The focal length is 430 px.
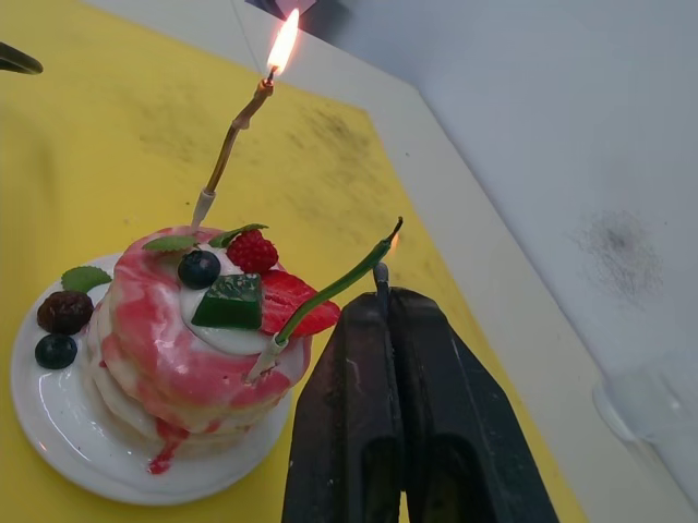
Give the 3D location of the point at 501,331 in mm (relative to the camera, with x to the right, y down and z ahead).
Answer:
(161, 78, 451)

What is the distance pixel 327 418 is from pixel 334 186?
1.168ft

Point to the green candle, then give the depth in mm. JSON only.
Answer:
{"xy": [328, 292], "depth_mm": 129}

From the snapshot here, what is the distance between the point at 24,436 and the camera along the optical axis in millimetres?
157

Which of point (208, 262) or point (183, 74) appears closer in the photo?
point (208, 262)

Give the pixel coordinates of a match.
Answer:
(381, 279)

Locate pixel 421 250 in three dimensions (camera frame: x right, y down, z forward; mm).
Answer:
(72, -8, 431)

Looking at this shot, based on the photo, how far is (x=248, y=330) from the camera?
150 millimetres

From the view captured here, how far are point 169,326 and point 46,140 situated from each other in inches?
7.09

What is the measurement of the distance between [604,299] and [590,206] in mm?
131

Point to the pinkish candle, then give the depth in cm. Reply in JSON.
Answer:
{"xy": [230, 137], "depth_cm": 15.4}

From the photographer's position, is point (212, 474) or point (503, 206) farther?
point (503, 206)

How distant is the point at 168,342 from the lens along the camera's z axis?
0.456ft

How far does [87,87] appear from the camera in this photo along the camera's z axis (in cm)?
29.2

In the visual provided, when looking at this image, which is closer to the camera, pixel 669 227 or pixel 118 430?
pixel 118 430

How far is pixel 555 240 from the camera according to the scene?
62.1 cm

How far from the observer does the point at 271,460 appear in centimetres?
20.5

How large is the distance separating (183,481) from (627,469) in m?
0.460

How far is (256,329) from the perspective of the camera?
15.0cm

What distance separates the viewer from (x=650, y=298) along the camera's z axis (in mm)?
528
